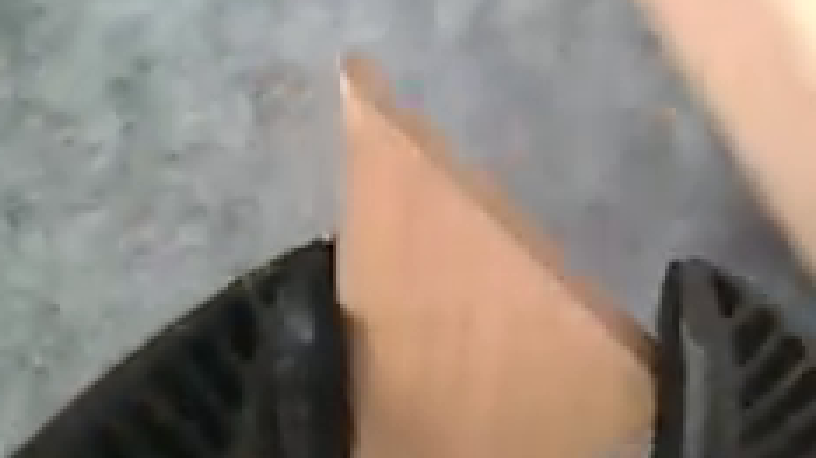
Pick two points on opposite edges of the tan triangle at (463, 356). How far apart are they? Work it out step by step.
Real size ≈ 2.3 cm
Edges: (352, 358), (646, 355)
Size in the image = sqrt((646 - 352)^2 + (358 - 355)^2) = 294 px
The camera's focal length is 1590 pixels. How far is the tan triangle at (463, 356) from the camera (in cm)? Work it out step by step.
Depth = focal length * real size / size in the image = 1590 * 2.3 / 294 = 12.4 cm
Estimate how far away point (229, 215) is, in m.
0.151
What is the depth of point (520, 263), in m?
0.120
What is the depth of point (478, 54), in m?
0.152
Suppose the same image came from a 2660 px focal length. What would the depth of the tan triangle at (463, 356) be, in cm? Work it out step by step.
Depth = focal length * real size / size in the image = 2660 * 2.3 / 294 = 20.8 cm
